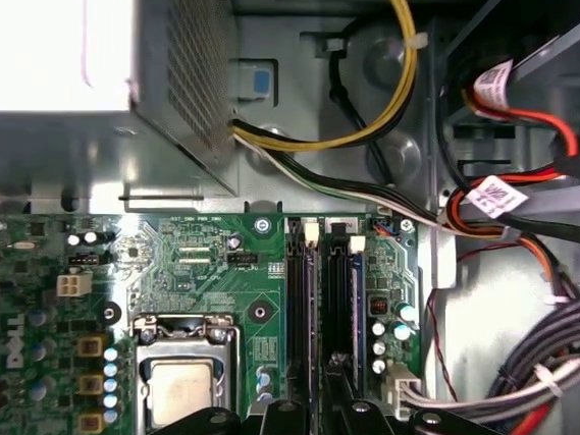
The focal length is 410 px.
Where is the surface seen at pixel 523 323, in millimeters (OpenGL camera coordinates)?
(130, -59, -222)

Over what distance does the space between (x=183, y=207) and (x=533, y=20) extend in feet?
0.549

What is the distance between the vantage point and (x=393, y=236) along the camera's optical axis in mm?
204

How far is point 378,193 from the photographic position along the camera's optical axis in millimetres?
201

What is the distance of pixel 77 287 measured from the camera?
18.9cm

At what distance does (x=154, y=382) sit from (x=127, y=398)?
0.67 inches

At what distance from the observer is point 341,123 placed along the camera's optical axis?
21.8 centimetres

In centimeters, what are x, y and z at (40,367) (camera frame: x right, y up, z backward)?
(-12.4, -7.4, -19.8)

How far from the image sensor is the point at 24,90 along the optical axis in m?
0.062

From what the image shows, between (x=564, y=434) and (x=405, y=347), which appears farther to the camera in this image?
(x=564, y=434)

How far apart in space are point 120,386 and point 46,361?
40mm

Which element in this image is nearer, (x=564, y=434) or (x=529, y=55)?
(x=529, y=55)

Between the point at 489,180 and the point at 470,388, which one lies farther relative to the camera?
the point at 470,388

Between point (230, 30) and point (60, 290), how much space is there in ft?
0.474

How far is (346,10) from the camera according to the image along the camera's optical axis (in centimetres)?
21.5

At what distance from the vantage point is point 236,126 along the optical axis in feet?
0.629

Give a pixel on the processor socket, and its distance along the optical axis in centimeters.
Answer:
(182, 385), 19.3 centimeters

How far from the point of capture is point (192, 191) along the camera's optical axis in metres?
0.188
